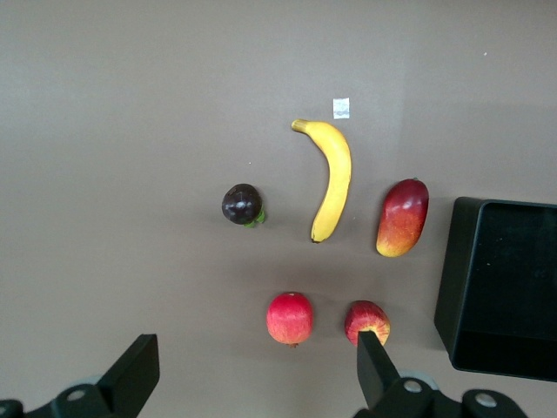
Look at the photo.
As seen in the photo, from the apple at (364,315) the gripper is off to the left.
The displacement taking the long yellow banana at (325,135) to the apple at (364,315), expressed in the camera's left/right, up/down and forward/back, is 63 mm to the right, 270 mm down and 28 mm forward.
